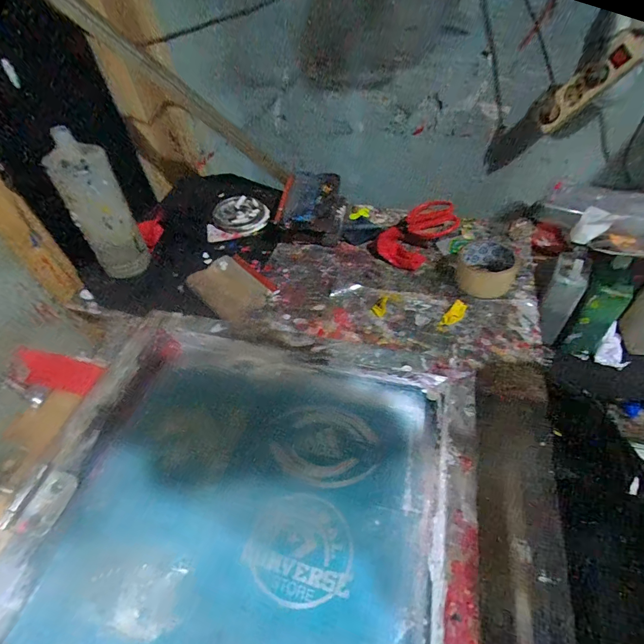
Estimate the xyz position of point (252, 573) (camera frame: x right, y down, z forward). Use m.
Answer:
(-0.067, 0.245, 0.355)

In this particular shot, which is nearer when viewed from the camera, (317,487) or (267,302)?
(317,487)

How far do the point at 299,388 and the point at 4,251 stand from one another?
0.447 m

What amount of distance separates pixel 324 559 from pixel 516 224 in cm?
59.6

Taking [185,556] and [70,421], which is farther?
[70,421]

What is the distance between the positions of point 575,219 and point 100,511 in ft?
3.209

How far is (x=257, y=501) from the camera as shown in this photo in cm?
39.7

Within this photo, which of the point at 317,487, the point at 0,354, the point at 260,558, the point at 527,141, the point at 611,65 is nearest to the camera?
the point at 260,558

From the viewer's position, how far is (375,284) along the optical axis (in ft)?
1.981

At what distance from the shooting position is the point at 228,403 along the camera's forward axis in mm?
479

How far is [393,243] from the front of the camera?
25.07 inches

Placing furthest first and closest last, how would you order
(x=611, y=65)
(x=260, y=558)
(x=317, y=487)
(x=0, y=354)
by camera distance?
(x=611, y=65) → (x=0, y=354) → (x=317, y=487) → (x=260, y=558)

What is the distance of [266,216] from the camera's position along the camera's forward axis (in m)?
0.730

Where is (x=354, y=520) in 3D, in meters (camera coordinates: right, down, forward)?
(0.034, 0.208, 0.383)

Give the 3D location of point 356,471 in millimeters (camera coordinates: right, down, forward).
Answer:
(40, 172, 417)

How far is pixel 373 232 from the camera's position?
661 millimetres

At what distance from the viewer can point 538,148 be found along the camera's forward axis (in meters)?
0.818

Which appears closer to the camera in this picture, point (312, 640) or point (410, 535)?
point (312, 640)

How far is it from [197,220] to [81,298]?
24.8 centimetres

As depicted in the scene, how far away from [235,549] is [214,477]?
8.0cm

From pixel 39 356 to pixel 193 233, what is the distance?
1.088 ft

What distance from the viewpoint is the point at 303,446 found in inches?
17.25

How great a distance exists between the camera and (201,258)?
67.1cm
